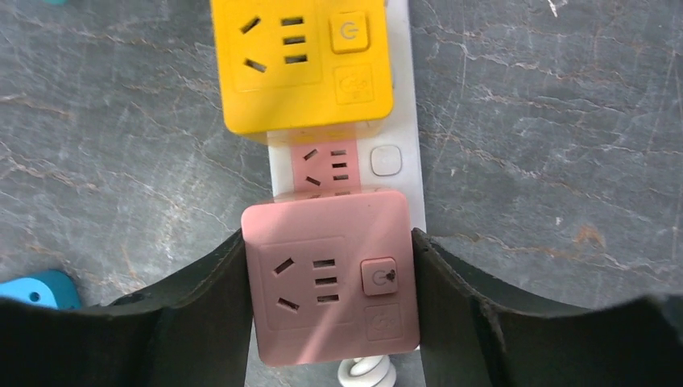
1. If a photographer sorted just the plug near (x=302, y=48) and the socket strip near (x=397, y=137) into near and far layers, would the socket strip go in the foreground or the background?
the background
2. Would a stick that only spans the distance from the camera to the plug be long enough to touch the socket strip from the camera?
no
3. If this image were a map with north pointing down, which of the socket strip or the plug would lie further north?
the socket strip
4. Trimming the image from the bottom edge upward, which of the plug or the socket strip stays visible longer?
the plug
